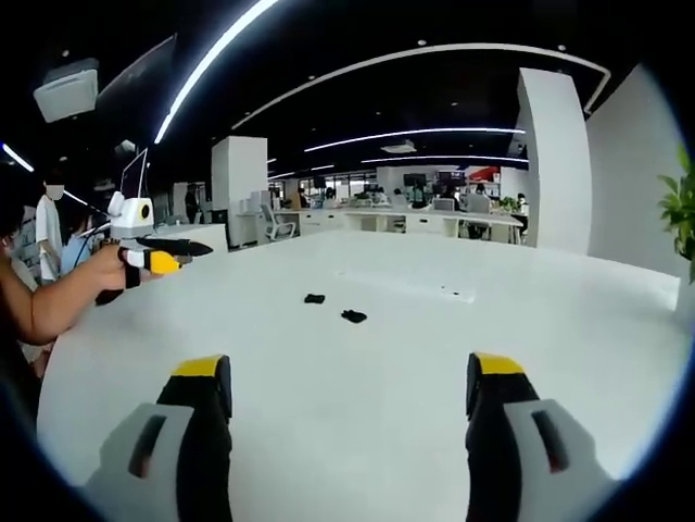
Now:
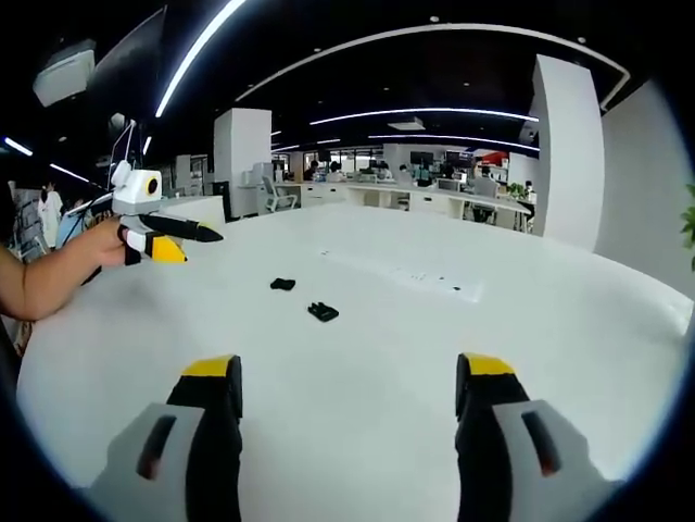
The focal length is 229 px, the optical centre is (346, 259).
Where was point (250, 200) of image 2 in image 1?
[249, 228]
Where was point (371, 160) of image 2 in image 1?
[366, 184]
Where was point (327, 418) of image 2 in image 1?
[373, 386]
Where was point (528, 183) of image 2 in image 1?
[520, 195]
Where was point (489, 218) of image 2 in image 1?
[483, 234]
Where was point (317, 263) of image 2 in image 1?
[336, 281]
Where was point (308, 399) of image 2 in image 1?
[356, 375]
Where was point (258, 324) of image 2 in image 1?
[300, 329]
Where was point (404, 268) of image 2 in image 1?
[411, 281]
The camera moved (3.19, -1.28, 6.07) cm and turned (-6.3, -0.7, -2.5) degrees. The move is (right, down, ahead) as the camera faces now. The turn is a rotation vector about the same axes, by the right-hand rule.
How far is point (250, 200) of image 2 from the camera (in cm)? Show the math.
Same point in image 1: (249, 228)
Lens distortion: too large to triangulate
Depth ≈ 441.3 cm
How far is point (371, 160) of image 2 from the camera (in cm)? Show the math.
Same point in image 1: (366, 184)
Lens distortion: too large to triangulate
Depth ≈ 480.8 cm
